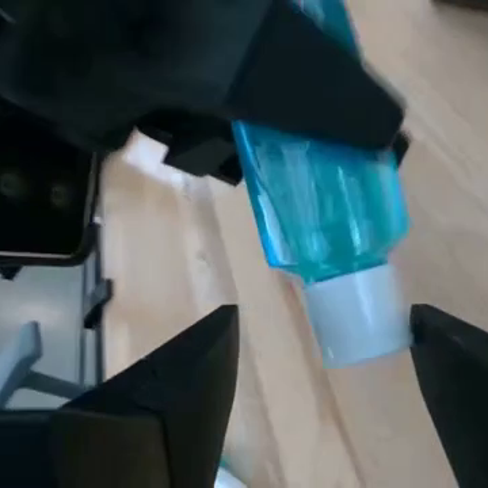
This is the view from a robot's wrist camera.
(1) Of the right or left border of the picture, which does the blue bottle at 326,194 sit nearer to?
Solution: Right
(2) From which side should air be blown at the white cap at 355,307 to move it away from the photo's middle, left or right?
Solution: Left
(3) Would you need to subtract from the white cap at 355,307's x-coordinate to reach the centre's x?
Solution: Yes
